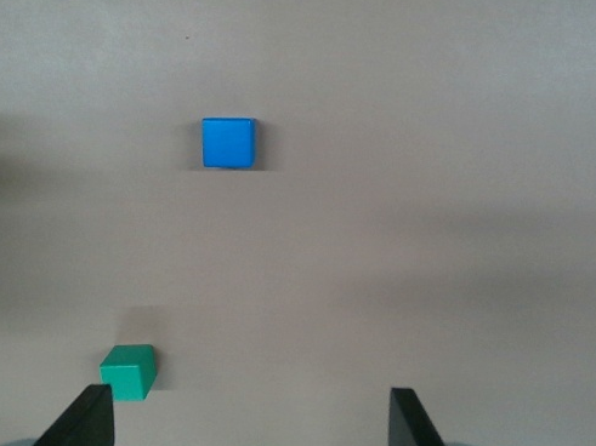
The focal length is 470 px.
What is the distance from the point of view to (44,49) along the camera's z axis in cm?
50.3

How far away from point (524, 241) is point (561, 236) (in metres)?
0.043

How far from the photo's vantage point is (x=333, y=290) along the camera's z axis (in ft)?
1.878

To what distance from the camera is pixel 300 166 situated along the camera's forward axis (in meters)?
0.536

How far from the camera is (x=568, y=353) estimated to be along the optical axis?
593mm

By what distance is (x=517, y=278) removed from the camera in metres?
0.569

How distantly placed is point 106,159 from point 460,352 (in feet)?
1.606

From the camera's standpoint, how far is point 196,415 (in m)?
0.616

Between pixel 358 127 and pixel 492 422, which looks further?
pixel 492 422

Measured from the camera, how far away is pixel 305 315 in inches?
22.85

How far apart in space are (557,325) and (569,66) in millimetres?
307

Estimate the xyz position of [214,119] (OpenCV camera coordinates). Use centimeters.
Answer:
(-8.6, -10.6, 48.0)

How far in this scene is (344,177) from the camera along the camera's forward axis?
1.767 ft

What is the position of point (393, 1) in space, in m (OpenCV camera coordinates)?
(0.100, -0.231, 0.493)

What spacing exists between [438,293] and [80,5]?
0.519 metres

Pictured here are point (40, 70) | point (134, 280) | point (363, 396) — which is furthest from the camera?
point (363, 396)

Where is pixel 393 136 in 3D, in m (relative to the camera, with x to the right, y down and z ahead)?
(0.107, -0.096, 0.527)

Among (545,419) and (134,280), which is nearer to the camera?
(134,280)

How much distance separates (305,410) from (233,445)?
112mm

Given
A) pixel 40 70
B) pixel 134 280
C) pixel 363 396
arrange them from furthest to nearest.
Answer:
pixel 363 396 → pixel 134 280 → pixel 40 70

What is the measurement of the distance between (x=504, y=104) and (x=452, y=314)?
25.3 cm

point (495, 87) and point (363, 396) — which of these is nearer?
point (495, 87)

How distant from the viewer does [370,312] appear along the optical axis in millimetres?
580
